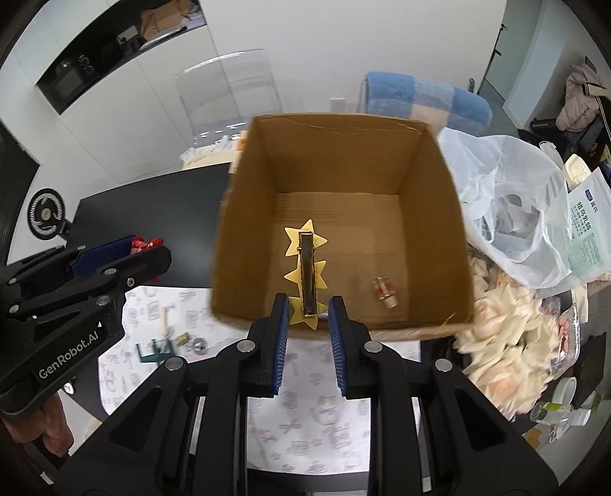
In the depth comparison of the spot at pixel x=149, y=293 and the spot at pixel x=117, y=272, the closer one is the spot at pixel x=117, y=272.
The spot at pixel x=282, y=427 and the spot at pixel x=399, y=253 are 403 mm apart.
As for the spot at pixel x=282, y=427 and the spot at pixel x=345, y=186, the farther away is the spot at pixel x=345, y=186.
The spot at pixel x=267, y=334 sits 85 mm from the camera.
